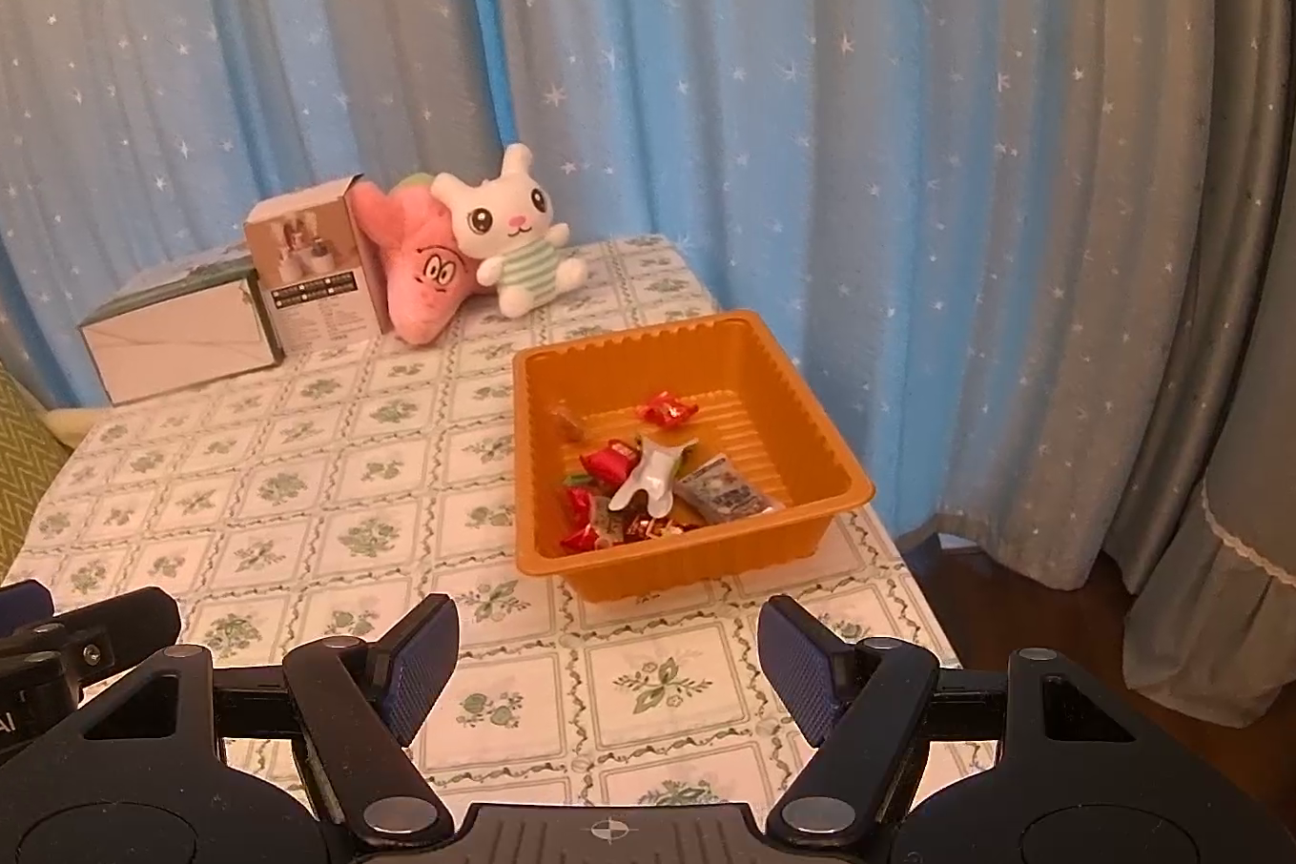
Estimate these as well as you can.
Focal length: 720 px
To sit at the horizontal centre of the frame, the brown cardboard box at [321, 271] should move right.
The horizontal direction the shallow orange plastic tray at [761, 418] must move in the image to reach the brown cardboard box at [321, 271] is left.
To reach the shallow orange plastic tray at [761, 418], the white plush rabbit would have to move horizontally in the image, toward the right.
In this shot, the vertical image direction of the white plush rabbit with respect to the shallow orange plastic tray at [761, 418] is up.
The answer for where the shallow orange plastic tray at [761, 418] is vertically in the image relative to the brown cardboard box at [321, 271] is down.
